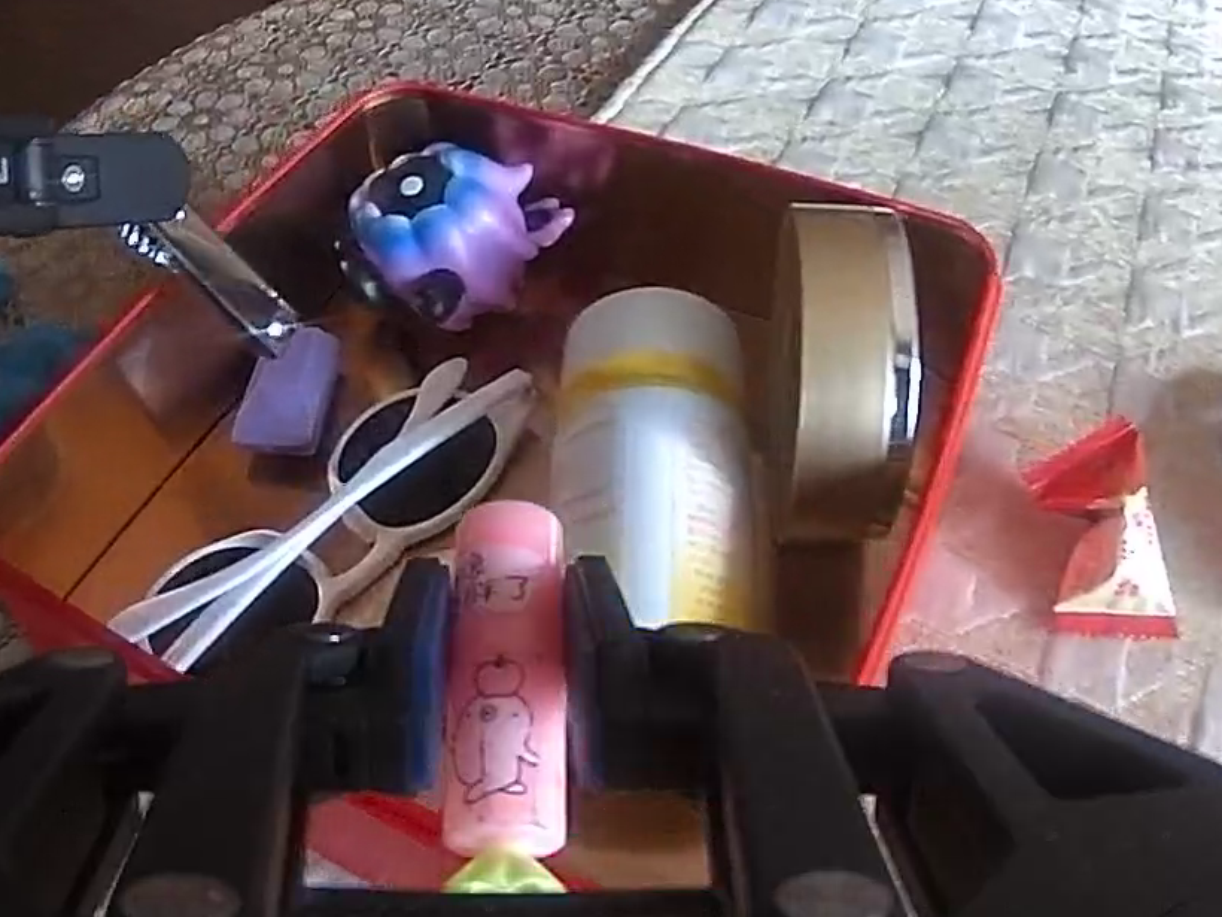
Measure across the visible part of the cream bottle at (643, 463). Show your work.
Real span ~ 4.2 cm
Endpoints: (550, 472), (749, 453)
Span in the image = sqrt((749 - 550)**2 + (472 - 453)**2) = 200 px
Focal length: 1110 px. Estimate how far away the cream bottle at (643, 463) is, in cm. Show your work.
Distance from the camera = focal length * real span / span in the image = 1110 * 4.2 / 200 = 23.3 cm
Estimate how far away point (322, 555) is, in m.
0.26
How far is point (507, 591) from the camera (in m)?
0.13
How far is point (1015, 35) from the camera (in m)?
0.42
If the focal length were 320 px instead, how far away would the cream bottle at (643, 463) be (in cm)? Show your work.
Distance from the camera = focal length * real span / span in the image = 320 * 4.2 / 200 = 6.7 cm
